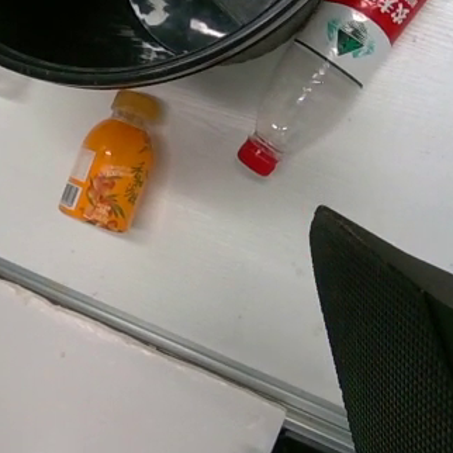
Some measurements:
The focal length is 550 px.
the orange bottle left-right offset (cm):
left by 4.7
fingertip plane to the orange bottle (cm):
17.6
